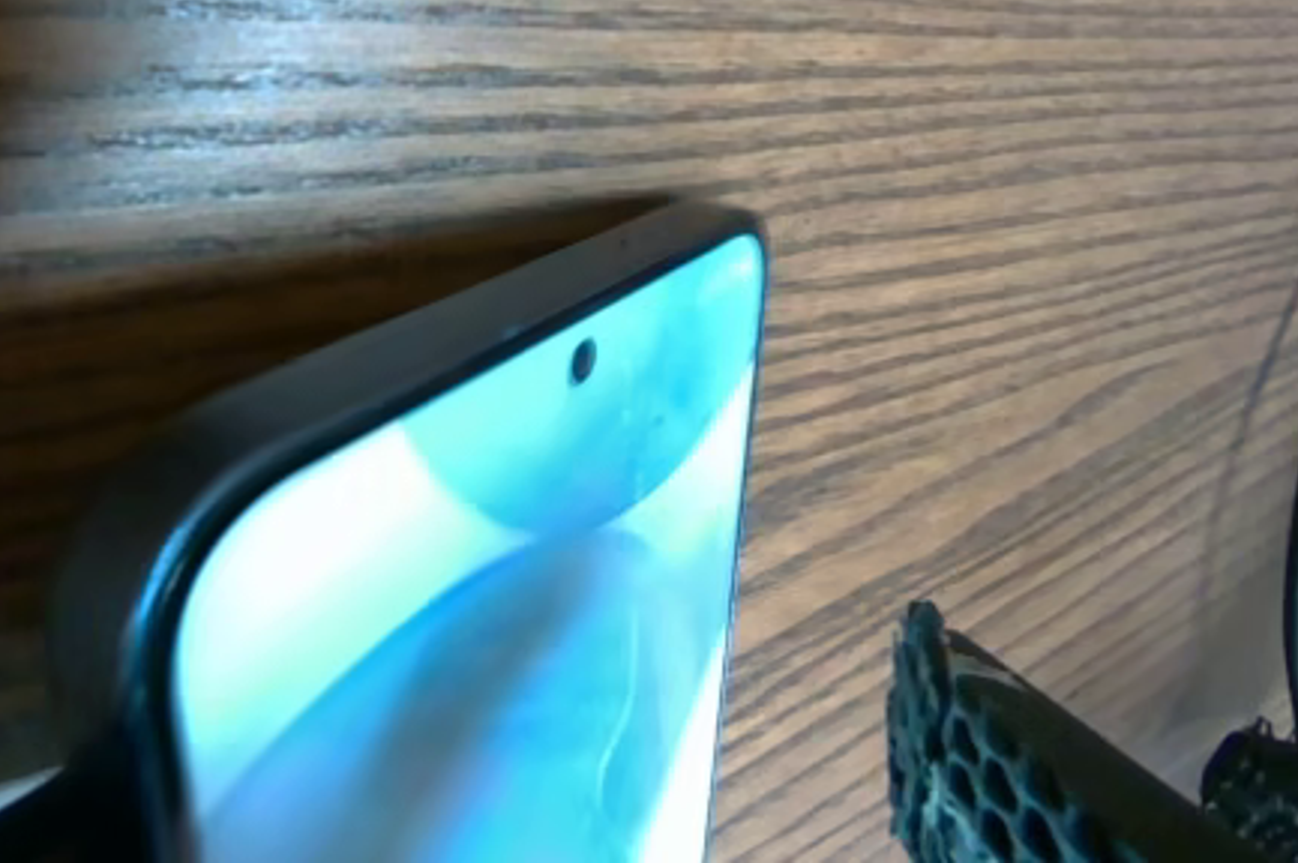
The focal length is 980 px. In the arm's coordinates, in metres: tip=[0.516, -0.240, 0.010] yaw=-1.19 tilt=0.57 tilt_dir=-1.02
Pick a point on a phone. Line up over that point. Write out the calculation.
Phone: at (391, 627)
Spot straight below the gripper: (614, 669)
Error right in the image ≈ -0.025 m
Error up in the image ≈ 0.020 m
Image right, in the arm's axes = (cos(yaw), sin(yaw)) = (cos(-1.19), sin(-1.19)) = (0.372, -0.928)
Image up, in the arm's axes = (-sin(yaw), cos(yaw)) = (0.928, 0.372)
Move = error right × image right + error up × image up = -0.025 × (0.372, -0.928) + 0.020 × (0.928, 0.372) = (0.009, 0.031) m
Goal = tip + move = (0.516, -0.240) + (0.009, 0.031) = (0.525, -0.209) m
Length of the move = √(0.009² + 0.031²) = 0.032 m
Lined up already (within 0.02 m)? 0.032 ≥ 0.02, so no
